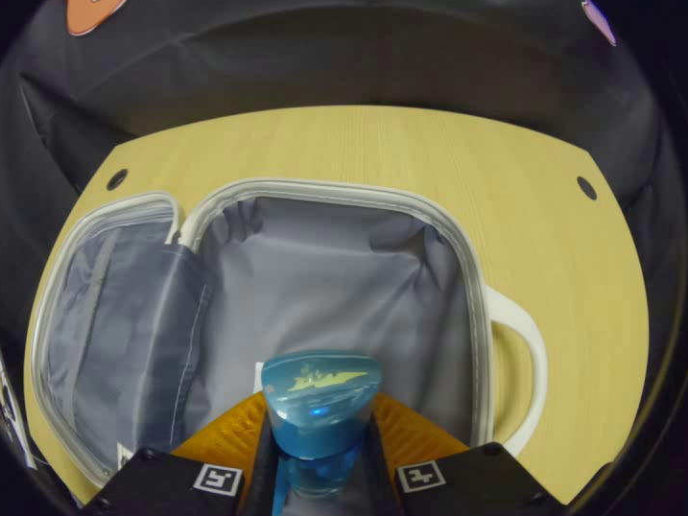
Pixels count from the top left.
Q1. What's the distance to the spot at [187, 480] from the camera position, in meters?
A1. Around 0.055 meters.

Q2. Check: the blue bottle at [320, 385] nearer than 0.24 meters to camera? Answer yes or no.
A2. Yes.

